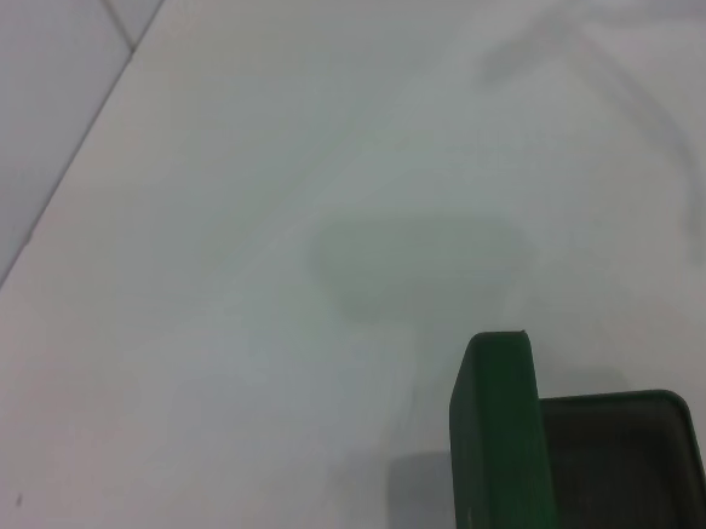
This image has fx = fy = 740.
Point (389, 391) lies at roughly 32.7 cm from the camera.
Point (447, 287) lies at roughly 34.8 cm from the camera.
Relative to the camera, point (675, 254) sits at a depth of 33.4 cm.
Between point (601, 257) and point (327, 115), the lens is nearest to point (601, 257).
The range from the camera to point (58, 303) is 38.7 cm.
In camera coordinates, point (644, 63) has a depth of 39.4 cm.
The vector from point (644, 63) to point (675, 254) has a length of 11.8 cm.
